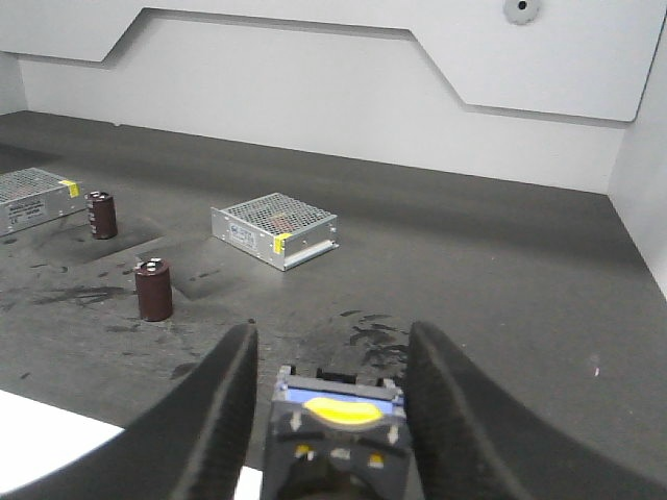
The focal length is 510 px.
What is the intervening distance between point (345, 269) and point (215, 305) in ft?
0.514

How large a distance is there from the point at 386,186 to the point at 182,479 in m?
0.811

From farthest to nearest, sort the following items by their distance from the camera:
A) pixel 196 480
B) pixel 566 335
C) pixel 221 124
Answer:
pixel 221 124 → pixel 566 335 → pixel 196 480

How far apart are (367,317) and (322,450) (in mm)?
407

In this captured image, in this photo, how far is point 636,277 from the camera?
612mm

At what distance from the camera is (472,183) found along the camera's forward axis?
0.903m

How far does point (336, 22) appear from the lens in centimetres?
87.9

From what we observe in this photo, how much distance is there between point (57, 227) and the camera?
2.122 feet

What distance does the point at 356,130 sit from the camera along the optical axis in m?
0.978

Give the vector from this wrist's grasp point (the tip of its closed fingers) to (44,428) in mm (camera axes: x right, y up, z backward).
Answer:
(-180, -93, -211)

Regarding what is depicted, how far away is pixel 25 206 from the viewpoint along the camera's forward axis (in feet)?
2.065

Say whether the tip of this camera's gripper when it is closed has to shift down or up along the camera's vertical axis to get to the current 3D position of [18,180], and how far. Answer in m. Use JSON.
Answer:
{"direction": "up", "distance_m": 0.099}

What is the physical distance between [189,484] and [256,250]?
539mm

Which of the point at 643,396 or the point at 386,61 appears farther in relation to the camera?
the point at 386,61

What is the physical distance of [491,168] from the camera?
0.935 meters

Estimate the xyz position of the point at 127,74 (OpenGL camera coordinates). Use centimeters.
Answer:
(-41.3, 32.9, -107.4)

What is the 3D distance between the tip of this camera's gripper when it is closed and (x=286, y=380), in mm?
12

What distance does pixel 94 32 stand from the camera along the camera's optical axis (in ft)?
3.384

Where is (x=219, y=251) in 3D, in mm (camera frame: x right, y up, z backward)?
(-130, -21, -615)

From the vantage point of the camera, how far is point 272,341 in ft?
1.517

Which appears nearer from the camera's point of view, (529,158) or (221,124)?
(529,158)

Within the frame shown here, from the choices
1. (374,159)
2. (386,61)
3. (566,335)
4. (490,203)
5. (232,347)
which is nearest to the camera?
(232,347)

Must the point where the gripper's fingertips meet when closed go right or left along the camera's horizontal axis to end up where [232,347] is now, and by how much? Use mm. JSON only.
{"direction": "left", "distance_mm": 19}

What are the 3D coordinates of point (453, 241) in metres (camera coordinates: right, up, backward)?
(0.164, -0.010, -0.678)

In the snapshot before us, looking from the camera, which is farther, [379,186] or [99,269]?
[379,186]

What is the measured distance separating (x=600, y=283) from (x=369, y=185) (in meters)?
0.386

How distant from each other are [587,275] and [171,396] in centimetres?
61.8
